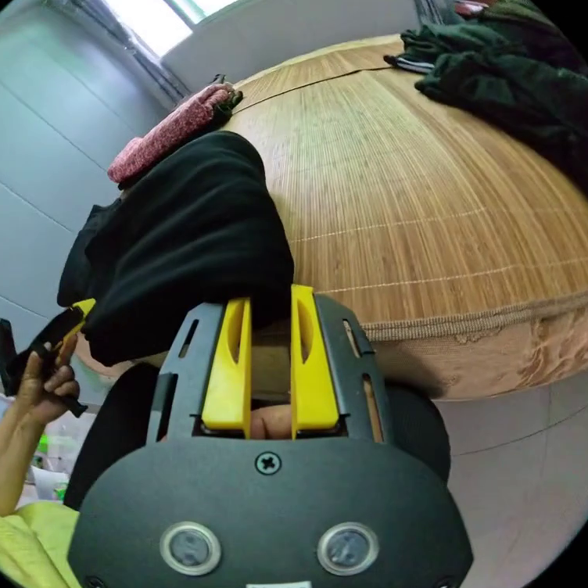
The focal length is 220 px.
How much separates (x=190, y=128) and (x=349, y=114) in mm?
515

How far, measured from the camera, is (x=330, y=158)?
0.899 feet

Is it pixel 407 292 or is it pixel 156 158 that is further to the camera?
pixel 156 158

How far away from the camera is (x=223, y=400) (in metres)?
0.063

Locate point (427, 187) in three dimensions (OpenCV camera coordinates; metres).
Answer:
(0.145, -0.113, 0.196)

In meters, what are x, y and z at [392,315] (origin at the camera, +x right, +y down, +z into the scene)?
(0.077, 0.016, 0.161)

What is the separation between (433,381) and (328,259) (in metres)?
0.144

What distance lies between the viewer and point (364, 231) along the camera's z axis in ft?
0.663

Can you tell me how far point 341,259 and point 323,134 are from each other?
0.860ft

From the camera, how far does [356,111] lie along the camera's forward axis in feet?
1.031

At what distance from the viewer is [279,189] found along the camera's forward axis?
0.925ft

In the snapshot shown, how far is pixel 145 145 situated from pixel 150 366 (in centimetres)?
77.3

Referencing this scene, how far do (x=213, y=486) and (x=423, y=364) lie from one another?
16.9 cm

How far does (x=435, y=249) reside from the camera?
0.168m

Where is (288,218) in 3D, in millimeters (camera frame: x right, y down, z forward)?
(-5, -89, 250)

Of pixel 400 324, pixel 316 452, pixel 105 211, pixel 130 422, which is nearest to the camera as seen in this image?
pixel 316 452

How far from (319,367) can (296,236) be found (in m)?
0.179

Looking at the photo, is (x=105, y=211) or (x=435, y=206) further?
(x=105, y=211)

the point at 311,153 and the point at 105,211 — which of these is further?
the point at 105,211

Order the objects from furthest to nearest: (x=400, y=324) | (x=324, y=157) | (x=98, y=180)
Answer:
(x=98, y=180), (x=324, y=157), (x=400, y=324)

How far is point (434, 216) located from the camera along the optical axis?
0.180m

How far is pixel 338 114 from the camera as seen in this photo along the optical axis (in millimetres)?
329

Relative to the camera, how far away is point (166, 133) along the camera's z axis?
1.748 ft
